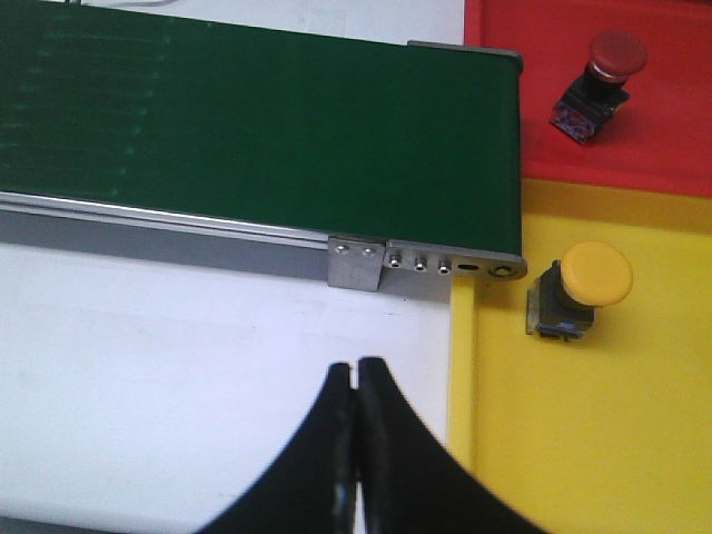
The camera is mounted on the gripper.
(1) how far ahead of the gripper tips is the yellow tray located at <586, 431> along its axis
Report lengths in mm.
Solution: Approximately 177 millimeters
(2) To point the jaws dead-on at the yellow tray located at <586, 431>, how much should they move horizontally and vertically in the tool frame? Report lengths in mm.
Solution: Right by 137 millimeters, down by 145 millimeters
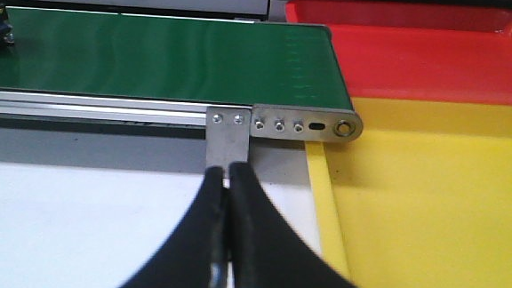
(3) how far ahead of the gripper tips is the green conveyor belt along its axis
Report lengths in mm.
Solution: Approximately 266 millimeters
